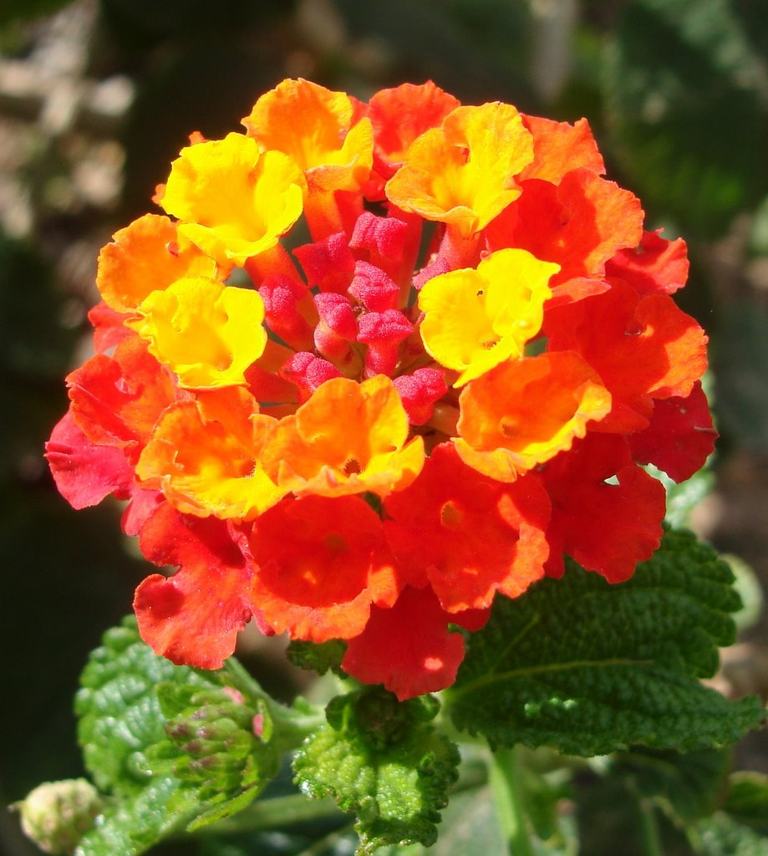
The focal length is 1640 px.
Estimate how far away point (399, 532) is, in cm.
8.6
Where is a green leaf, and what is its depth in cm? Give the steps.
Location: (607, 660)
Opposite edges: (444, 699), (731, 632)
Apparent size = √((731 − 444)² + (699 − 632)²) = 295 px
Physical size ≈ 1.8 cm
Distance from the camera = focal length × physical size / apparent size = 1640 × 1.8 / 295 = 10.0 cm
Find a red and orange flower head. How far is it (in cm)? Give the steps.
Location: (380, 378)
Opposite edges: (67, 496), (684, 264)
Apparent size = √((684 − 67)² + (496 − 264)²) = 659 px
Physical size ≈ 3.6 cm
Distance from the camera = focal length × physical size / apparent size = 1640 × 3.6 / 659 = 9.0 cm
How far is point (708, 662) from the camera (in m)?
0.10
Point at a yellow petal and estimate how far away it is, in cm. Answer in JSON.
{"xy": [234, 197], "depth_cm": 9.3}
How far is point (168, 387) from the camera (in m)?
0.09
